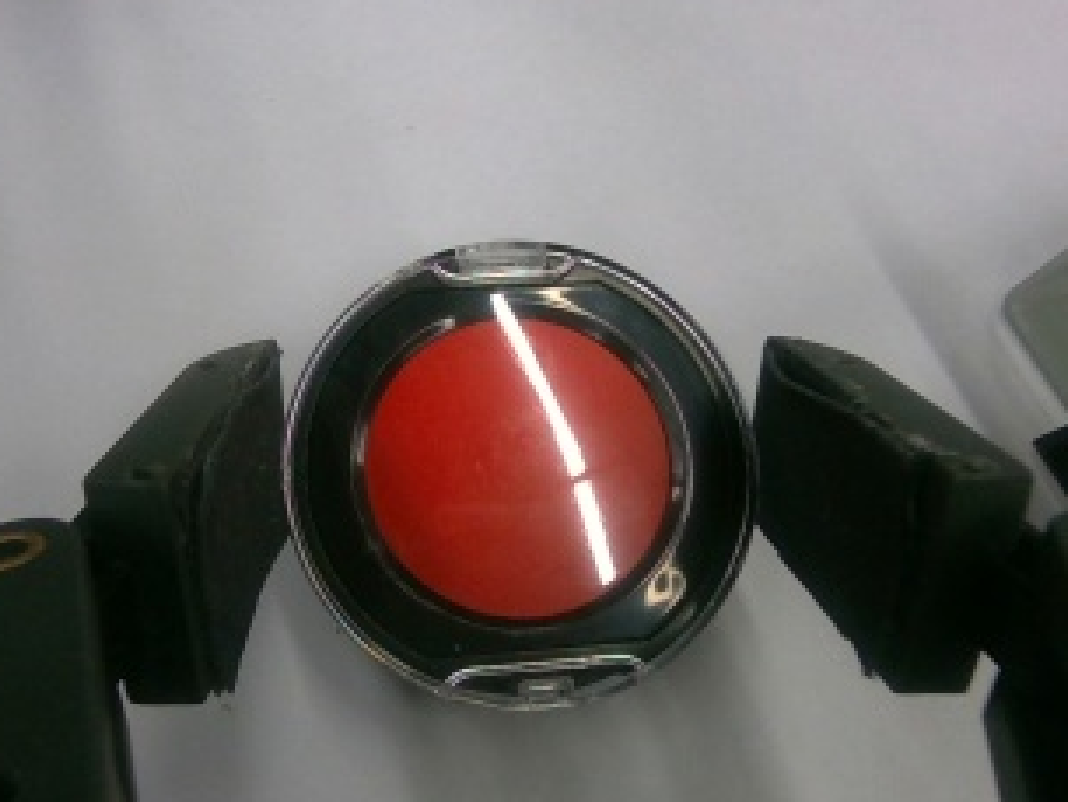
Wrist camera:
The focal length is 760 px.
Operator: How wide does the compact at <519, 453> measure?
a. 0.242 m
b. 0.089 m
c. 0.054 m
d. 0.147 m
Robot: c.
